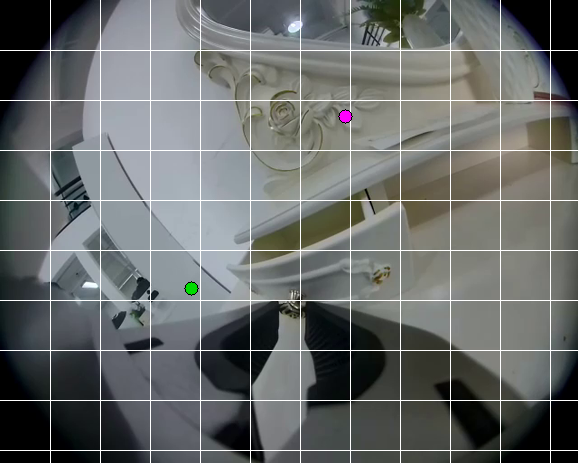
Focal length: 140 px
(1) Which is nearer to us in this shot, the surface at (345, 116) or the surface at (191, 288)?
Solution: The surface at (345, 116).
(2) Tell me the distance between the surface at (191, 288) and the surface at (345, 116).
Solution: 92.5 centimetres.
